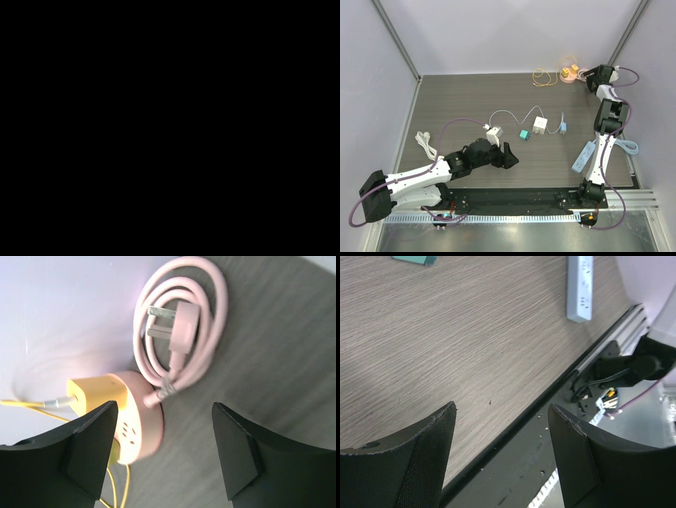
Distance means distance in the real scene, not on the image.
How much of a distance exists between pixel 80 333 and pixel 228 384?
140 mm

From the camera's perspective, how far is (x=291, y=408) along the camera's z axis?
127 mm

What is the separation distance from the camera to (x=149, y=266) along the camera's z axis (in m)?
0.185

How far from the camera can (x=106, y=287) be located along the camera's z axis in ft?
0.576

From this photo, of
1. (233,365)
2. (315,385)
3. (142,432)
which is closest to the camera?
(315,385)

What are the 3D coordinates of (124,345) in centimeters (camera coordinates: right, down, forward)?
(-4.9, -4.1, 23.4)

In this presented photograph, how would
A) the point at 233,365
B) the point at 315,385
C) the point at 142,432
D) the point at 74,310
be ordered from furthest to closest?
the point at 142,432 → the point at 74,310 → the point at 233,365 → the point at 315,385

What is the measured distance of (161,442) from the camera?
217 mm

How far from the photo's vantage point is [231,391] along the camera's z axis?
0.154m

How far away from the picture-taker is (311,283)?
11.3cm

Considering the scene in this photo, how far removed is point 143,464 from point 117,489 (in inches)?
3.45

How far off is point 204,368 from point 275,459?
4.29 inches

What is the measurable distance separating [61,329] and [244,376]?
154 millimetres

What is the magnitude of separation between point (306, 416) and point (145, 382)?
139 mm

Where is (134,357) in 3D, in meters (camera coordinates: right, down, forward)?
(-0.038, -0.027, 0.235)

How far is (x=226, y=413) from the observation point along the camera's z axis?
0.387ft

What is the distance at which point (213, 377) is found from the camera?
0.164 m

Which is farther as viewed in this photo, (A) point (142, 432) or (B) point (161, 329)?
(A) point (142, 432)

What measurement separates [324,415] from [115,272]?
178 mm

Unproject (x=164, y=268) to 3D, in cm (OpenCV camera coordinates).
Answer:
(-0.3, -9.8, 18.0)

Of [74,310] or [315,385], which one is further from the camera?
[74,310]

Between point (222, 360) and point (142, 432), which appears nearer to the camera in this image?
point (222, 360)

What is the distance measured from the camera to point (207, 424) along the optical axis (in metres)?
0.172
